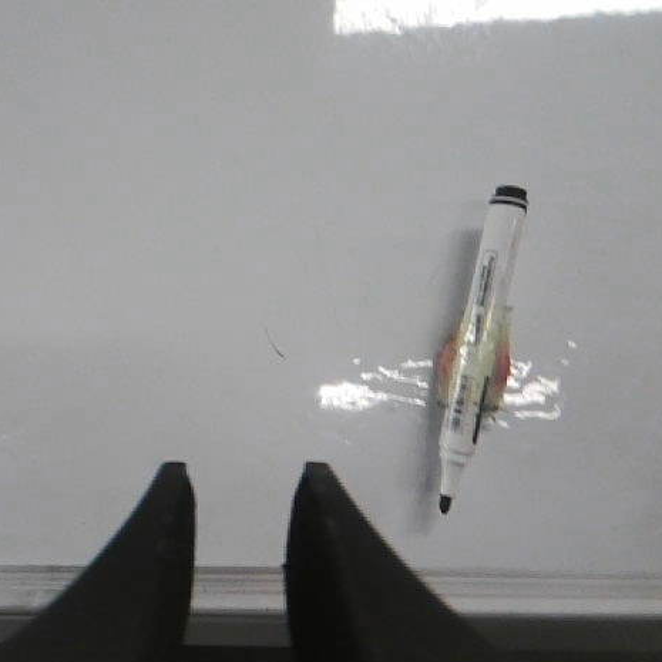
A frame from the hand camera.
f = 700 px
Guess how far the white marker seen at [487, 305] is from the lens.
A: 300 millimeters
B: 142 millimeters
A: 300 millimeters
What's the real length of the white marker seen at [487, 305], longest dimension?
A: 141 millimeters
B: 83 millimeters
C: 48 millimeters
A: 141 millimeters
